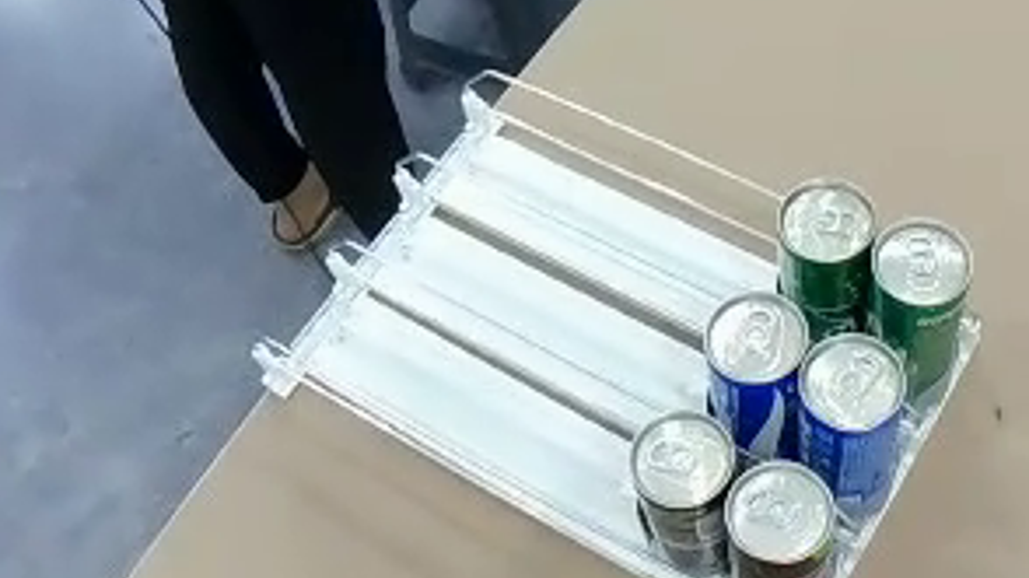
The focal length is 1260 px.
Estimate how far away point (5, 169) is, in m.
2.073
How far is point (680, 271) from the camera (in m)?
0.796
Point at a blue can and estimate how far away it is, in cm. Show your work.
Position in the image: (855, 376)
Edge pixels: (799, 427), (897, 427)
Size in pixels = 897 - 799 = 98 px
Actual size ≈ 4.7 cm
Distance from the camera = focal length × actual size / size in pixels = 1260 × 4.7 / 98 = 60.4 cm
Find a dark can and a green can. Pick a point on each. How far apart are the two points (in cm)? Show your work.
Dark can: pixel (778, 502), depth ≈ 58.9 cm
Green can: pixel (925, 264), depth ≈ 62.7 cm
Difference across the image ≈ 13.8 cm
Depth difference = 62.7 - 58.9 = 3.8 cm
Distance = √(difference across the image² + depth difference²) = √(13.8² + 3.8²) = 14.3 cm
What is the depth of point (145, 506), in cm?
173.1
